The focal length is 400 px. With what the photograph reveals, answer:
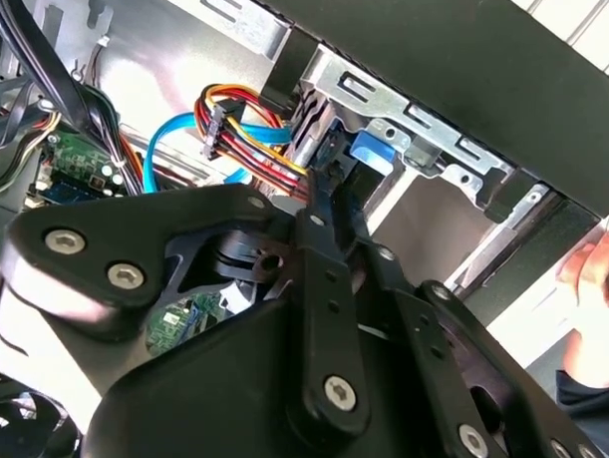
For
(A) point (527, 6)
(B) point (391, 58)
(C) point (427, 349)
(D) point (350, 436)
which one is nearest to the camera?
(D) point (350, 436)

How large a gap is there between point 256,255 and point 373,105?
6.2 cm

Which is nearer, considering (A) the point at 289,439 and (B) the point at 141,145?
(A) the point at 289,439

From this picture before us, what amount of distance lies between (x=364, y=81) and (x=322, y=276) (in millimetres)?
68

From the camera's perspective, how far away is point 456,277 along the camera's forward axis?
16.6 cm

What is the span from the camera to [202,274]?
4.25 inches

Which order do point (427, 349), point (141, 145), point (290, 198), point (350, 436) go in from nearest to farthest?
point (350, 436), point (427, 349), point (290, 198), point (141, 145)

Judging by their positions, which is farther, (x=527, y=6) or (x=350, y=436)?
(x=527, y=6)

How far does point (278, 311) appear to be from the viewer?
86 mm

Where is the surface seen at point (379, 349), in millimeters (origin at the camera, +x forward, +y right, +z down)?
(89, 17, 27)

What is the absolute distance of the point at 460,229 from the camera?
0.195 metres

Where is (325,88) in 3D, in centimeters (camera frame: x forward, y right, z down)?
(12.5, 0.7, -4.5)

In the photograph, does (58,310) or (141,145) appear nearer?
(58,310)

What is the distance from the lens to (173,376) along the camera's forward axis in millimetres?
62

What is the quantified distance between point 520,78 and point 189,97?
232 millimetres

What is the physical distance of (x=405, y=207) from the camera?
0.277 metres

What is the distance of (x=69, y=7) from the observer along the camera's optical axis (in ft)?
0.674

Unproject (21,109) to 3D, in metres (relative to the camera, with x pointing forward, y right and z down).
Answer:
(0.211, -0.155, -0.065)

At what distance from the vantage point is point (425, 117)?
0.130 metres

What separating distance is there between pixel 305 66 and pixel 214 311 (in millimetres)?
275

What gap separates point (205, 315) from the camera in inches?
13.51

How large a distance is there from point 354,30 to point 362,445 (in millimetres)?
105

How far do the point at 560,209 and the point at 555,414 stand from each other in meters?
0.082
